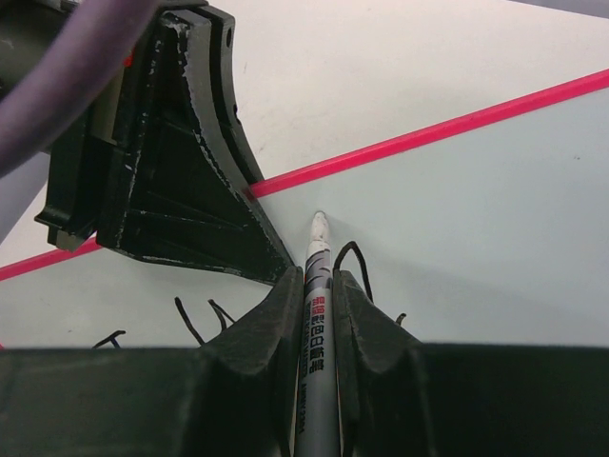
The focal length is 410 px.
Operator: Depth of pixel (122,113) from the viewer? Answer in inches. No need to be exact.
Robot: 6 inches
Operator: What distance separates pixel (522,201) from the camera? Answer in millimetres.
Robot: 181 millimetres
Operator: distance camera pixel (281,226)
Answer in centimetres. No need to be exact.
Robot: 19 centimetres
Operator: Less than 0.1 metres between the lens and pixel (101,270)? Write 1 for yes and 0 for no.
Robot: 0
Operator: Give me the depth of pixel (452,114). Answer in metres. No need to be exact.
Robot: 0.44 metres
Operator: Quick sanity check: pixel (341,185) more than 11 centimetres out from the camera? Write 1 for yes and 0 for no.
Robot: 1
